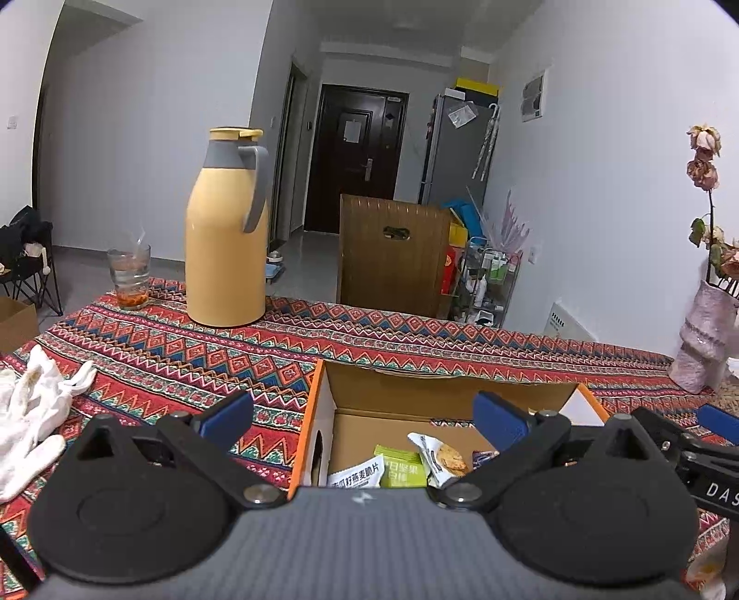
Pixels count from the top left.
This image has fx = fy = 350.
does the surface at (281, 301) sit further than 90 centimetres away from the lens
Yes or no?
no
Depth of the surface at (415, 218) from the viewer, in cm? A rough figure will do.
Roughly 115 centimetres from the viewpoint.
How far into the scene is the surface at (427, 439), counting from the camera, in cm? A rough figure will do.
Roughly 30 centimetres from the viewpoint.
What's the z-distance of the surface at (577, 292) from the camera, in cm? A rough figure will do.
130 centimetres, roughly.
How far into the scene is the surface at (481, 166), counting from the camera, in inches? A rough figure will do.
Estimated at 107 inches.
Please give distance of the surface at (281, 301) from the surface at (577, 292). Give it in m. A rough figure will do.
My estimate is 1.27 metres.
